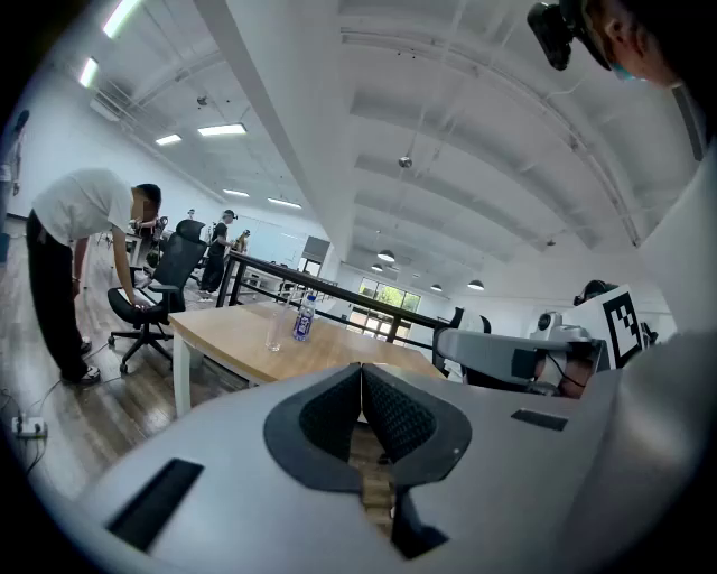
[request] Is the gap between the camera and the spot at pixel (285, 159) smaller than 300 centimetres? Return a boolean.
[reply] true
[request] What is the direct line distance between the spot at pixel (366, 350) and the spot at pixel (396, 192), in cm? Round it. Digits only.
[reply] 428
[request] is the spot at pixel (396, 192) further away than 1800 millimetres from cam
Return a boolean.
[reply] true
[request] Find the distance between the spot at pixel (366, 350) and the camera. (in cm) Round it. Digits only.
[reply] 93
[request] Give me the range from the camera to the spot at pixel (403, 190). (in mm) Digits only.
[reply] 3841
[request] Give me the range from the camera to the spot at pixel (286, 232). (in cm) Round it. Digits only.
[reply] 557
